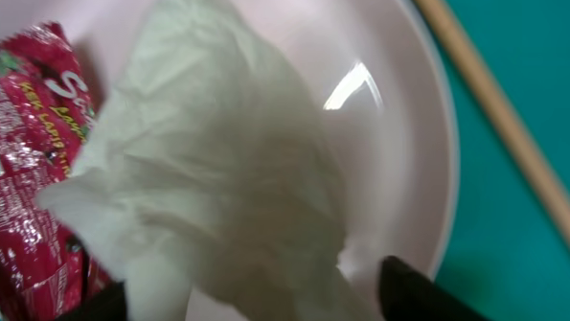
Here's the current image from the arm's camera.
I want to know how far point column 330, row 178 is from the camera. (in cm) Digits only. 11
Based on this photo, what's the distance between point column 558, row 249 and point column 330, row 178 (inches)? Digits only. 4
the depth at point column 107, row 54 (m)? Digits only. 0.12
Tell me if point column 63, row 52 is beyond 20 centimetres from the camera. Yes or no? No.
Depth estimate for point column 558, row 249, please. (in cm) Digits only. 12
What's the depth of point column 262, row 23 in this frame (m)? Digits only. 0.11
